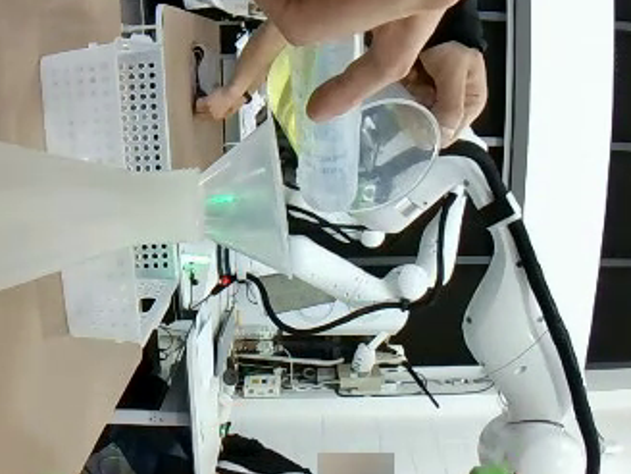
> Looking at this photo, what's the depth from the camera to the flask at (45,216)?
39.8 centimeters
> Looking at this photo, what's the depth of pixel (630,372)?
500.1 centimeters
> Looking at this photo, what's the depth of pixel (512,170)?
446.0 centimeters
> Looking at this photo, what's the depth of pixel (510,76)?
431.5 centimeters
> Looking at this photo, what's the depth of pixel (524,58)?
418.1 centimeters
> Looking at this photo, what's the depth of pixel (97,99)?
57.4 centimeters
